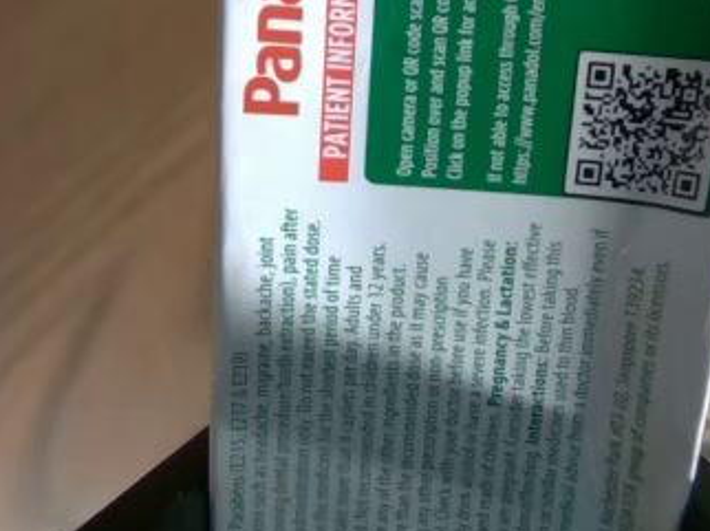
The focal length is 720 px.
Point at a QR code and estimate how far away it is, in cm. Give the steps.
Position in the image: (647, 115)
Edge pixels: (636, 200), (655, 58)
Apparent size = √((655 - 636)² + (200 - 58)²) = 143 px
Real size ≈ 1.3 cm
Depth = focal length × real size / apparent size = 720 × 1.3 / 143 = 6.5 cm
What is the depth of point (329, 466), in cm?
7.1
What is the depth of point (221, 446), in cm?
7.1
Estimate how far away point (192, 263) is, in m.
0.30
